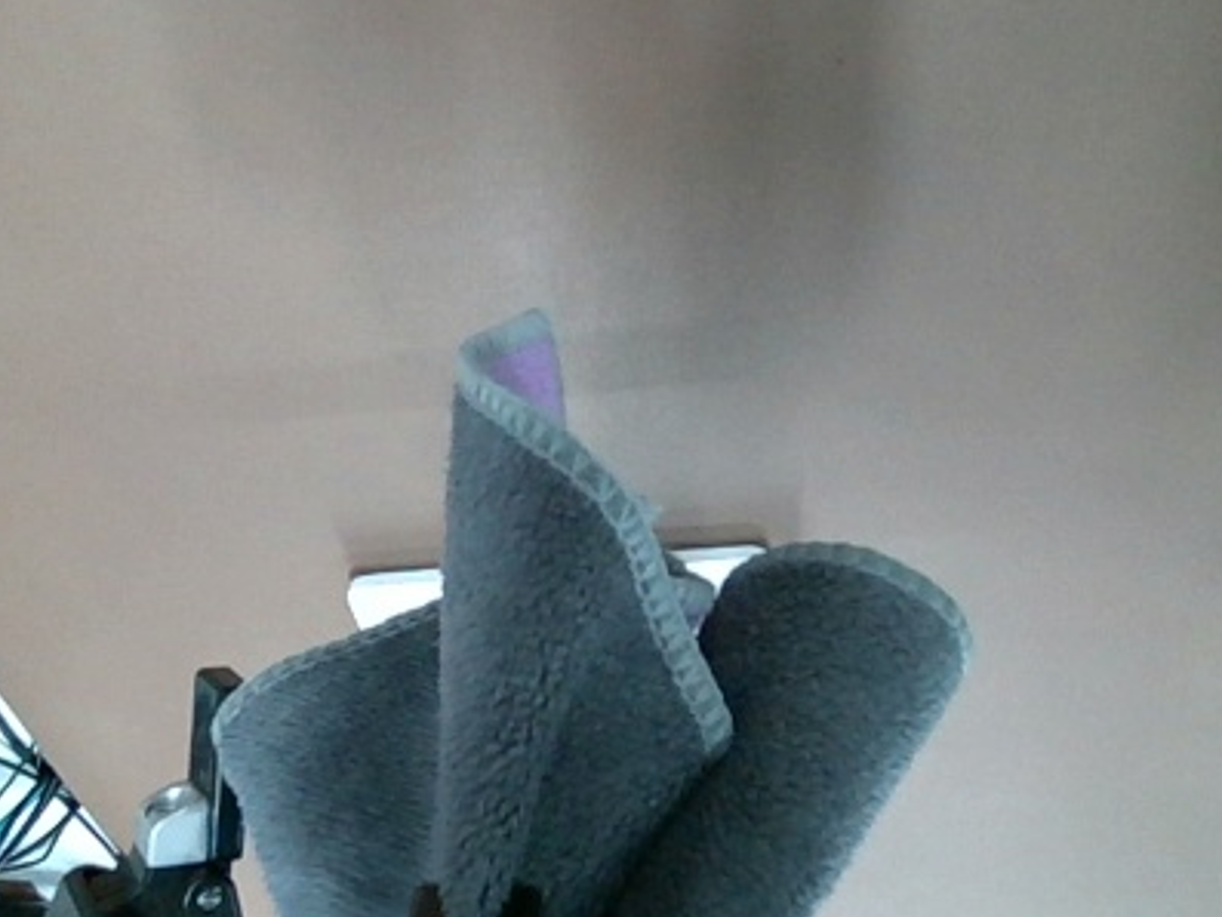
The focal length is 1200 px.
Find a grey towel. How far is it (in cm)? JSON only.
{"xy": [521, 733], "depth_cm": 15.1}
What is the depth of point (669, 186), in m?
0.482
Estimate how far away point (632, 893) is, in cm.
16.2
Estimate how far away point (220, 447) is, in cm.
59.7
